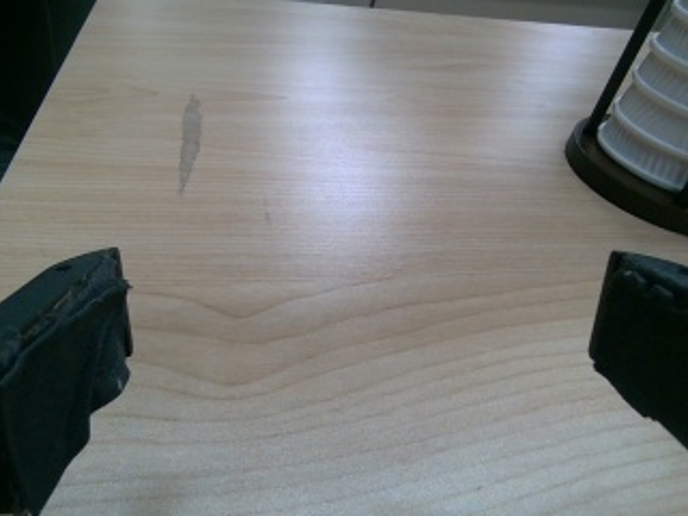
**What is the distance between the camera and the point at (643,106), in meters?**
approximately 0.24 m

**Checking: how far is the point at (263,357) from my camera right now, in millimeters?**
approximately 142 mm

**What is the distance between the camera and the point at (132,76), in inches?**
approximately 10 in

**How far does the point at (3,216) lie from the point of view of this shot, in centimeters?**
approximately 17 cm

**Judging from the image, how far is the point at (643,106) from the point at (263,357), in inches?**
approximately 9 in

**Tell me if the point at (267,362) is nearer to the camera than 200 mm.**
yep

